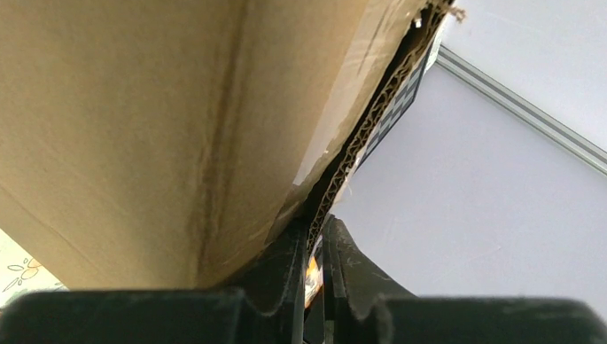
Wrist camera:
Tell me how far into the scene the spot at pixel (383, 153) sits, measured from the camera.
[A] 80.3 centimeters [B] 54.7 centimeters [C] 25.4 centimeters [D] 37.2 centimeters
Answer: [A] 80.3 centimeters
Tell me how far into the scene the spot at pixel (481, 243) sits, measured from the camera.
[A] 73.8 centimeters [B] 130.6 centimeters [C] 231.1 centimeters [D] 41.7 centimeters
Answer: [A] 73.8 centimeters
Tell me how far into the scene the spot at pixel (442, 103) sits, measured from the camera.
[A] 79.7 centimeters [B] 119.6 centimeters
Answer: [A] 79.7 centimeters
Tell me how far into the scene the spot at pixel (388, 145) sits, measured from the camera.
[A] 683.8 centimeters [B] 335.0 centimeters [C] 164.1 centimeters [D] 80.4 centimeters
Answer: [D] 80.4 centimeters
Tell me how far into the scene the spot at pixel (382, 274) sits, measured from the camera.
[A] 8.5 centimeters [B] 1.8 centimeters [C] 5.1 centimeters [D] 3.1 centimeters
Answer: [A] 8.5 centimeters
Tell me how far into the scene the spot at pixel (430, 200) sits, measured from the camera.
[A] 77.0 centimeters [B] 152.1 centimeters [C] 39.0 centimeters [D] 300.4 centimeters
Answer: [A] 77.0 centimeters
